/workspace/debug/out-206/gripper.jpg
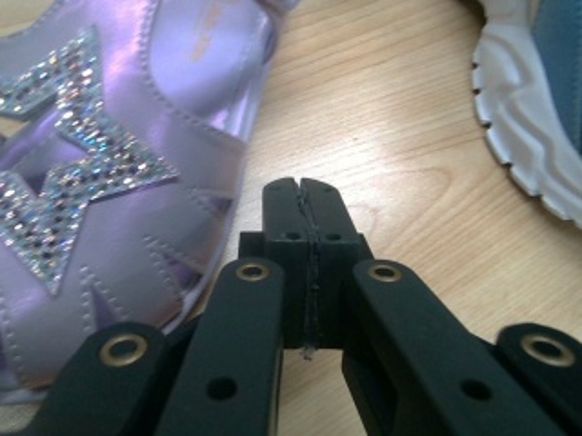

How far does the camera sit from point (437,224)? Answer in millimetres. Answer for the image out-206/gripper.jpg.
Around 143 mm.
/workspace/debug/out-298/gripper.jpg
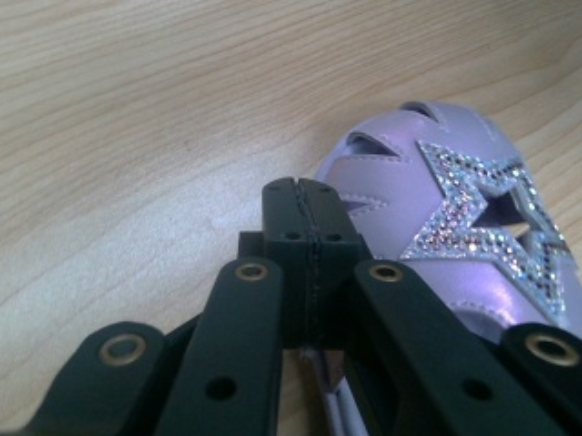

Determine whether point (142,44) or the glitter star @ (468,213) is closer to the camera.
The glitter star @ (468,213) sits closer.
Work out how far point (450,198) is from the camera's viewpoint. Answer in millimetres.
I'd say 85 mm.
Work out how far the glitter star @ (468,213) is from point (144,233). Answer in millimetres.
Roughly 92 mm.
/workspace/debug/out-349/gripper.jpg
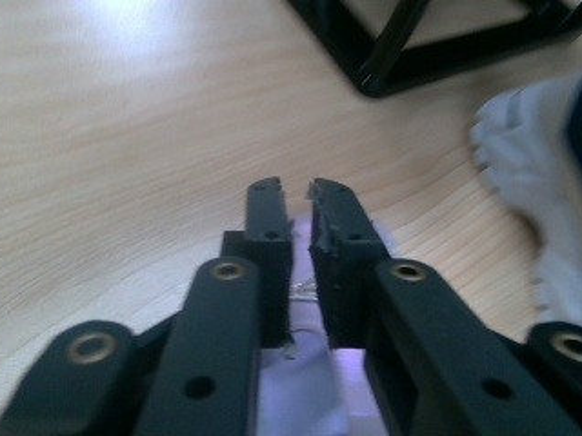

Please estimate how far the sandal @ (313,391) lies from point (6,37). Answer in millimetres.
Roughly 259 mm in a straight line.
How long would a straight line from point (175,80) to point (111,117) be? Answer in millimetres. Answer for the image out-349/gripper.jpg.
Approximately 46 mm.
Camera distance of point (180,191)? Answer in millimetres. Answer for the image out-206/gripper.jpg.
Its depth is about 95 mm.
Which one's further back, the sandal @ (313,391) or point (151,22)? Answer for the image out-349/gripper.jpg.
Point (151,22) is deeper.
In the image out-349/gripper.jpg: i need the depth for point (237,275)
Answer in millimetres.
Roughly 71 mm.
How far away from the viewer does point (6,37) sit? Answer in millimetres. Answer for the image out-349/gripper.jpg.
Around 222 mm.
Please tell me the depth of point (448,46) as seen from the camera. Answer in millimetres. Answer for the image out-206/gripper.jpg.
Depth: 185 mm.
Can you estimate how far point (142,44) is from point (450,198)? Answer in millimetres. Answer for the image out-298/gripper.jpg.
approx 119 mm
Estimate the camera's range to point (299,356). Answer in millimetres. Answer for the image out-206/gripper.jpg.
It's about 114 mm away.
